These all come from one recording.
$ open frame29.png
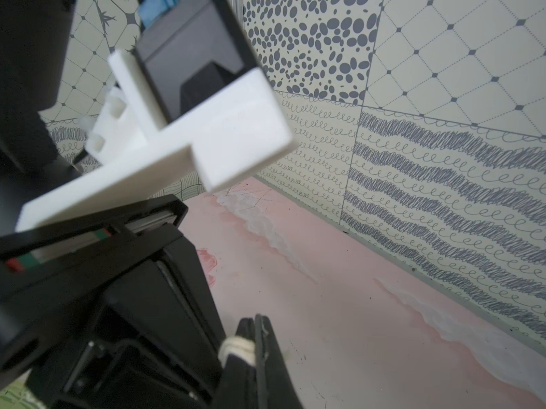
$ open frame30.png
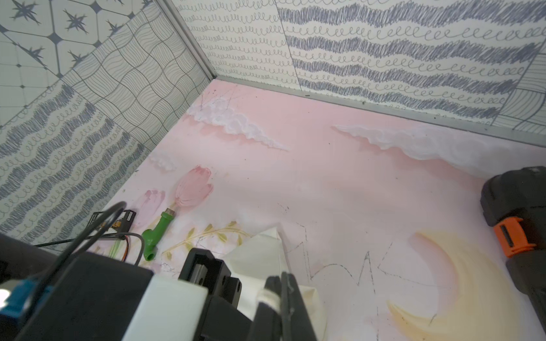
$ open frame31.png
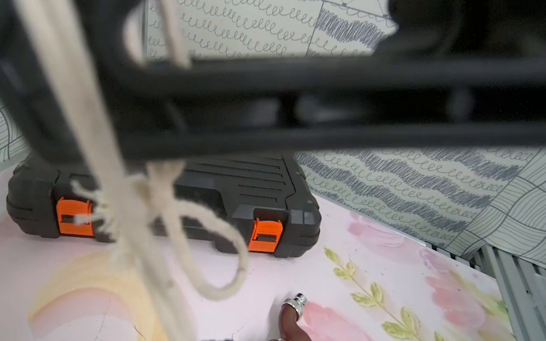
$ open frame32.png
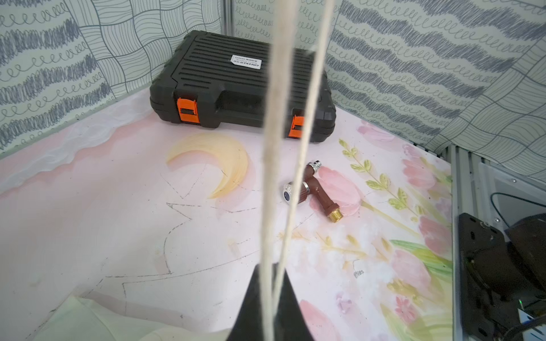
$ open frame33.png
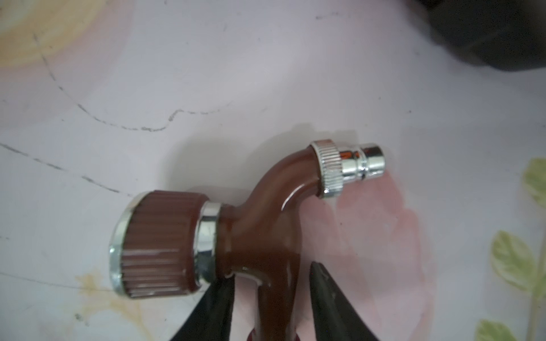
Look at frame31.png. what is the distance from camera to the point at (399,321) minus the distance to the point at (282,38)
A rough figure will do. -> -13 cm.
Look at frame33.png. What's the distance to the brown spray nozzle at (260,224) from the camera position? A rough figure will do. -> 8 cm.
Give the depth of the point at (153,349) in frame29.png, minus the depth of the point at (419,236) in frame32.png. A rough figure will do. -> -26 cm.
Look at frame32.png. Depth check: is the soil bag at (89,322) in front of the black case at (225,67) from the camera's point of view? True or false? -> True.
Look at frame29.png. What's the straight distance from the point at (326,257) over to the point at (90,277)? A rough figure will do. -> 48 cm.
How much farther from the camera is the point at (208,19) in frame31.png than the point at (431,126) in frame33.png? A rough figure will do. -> 46 cm.
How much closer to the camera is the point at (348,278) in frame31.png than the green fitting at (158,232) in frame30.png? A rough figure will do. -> 7 cm.
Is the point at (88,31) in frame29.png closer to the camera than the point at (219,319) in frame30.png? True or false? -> False.
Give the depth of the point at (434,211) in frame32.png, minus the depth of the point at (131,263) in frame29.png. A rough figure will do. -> 30 cm.
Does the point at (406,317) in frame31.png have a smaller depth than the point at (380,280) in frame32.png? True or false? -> False.
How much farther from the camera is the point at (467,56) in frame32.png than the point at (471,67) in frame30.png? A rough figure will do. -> 6 cm.
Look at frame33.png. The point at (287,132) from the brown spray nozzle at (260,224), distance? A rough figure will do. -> 5 cm.
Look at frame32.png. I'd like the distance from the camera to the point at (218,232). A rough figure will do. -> 30 cm.
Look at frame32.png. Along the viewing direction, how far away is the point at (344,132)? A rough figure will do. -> 48 cm.
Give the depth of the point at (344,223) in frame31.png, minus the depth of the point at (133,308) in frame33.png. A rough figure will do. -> 42 cm.
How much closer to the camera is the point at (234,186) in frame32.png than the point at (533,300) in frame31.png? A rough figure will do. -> 17 cm.
